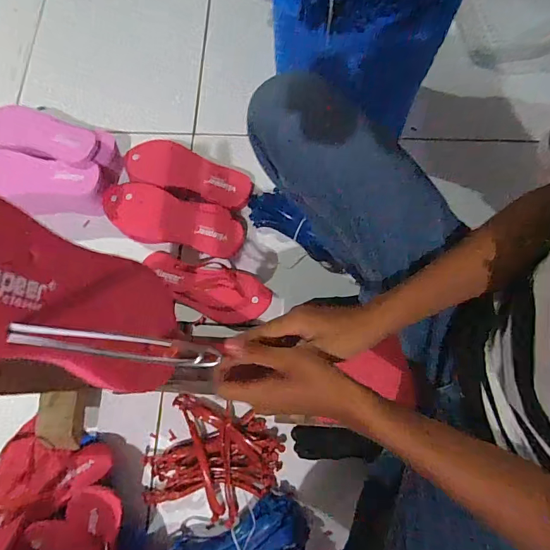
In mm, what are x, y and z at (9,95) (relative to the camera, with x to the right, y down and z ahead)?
(-726, -491, 1097)

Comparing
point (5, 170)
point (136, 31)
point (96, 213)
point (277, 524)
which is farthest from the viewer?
point (136, 31)

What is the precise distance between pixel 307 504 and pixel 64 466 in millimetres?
380

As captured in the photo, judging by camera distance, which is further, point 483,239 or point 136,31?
point 136,31

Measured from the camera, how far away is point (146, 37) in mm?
984

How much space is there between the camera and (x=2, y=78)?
1.066 metres

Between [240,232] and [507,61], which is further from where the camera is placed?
[507,61]

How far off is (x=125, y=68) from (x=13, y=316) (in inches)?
39.65

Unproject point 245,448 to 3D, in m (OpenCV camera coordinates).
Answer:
(-0.048, 0.285, 0.658)

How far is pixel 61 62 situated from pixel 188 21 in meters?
0.322

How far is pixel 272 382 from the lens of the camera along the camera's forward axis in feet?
1.247

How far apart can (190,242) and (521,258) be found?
20.22 inches

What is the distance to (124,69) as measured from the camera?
1008mm

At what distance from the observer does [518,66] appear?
2.707 feet

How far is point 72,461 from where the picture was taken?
24.24 inches

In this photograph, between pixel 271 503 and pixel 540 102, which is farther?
pixel 540 102

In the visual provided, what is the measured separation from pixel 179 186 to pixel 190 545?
59.0 centimetres

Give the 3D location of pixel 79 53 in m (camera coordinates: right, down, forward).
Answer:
(-0.468, -0.532, 0.963)

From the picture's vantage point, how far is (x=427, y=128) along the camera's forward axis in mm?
815

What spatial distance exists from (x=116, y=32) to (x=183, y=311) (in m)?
0.709

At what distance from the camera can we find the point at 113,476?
0.630 meters

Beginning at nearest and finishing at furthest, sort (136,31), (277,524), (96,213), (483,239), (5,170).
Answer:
(483,239) → (277,524) → (5,170) → (96,213) → (136,31)

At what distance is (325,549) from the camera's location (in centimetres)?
62.3
